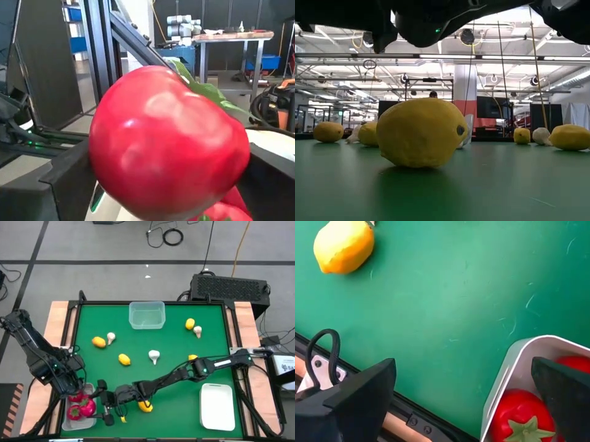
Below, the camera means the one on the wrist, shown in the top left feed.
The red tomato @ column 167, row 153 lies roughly 39 mm from the fingertips.
